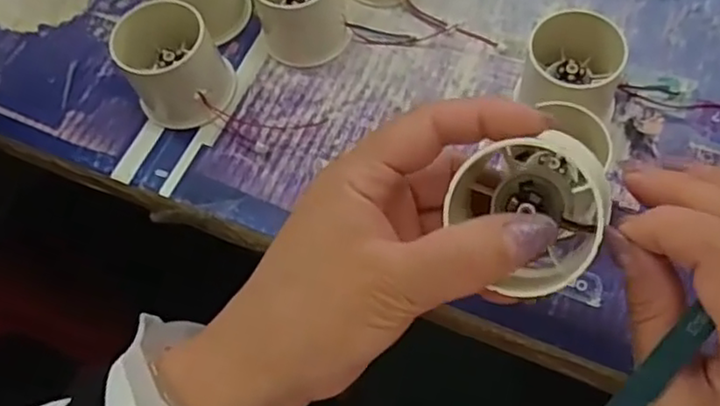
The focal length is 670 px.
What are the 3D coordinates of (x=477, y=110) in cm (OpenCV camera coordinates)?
(4.2, -3.3, 23.3)

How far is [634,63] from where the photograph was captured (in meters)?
0.386

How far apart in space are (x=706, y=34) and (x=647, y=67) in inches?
1.71

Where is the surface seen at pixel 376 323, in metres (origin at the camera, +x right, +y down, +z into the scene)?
(0.006, 0.039, 0.218)

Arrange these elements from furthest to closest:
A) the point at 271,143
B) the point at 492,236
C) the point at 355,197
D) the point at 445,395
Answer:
the point at 271,143
the point at 445,395
the point at 355,197
the point at 492,236

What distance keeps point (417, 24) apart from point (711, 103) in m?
0.181

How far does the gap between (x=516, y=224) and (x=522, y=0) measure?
257 mm

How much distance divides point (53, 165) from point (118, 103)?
2.02 inches

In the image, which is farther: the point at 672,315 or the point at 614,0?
the point at 614,0

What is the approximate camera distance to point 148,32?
0.387 meters

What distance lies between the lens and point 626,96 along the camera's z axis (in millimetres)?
378

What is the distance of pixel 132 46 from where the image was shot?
38.3cm

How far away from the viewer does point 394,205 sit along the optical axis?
24.7 cm

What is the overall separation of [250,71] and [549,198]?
0.239 m

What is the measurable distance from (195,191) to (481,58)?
18.6 cm

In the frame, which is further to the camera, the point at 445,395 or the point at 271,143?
the point at 271,143

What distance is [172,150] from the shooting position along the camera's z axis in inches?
15.57

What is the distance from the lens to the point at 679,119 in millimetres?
368

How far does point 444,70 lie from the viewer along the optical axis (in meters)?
0.400

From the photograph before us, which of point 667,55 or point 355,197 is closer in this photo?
point 355,197

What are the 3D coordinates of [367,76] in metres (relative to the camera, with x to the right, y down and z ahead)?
(0.005, -0.076, 0.402)

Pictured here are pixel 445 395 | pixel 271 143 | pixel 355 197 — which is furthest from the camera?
pixel 271 143

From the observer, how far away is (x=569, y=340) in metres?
0.328
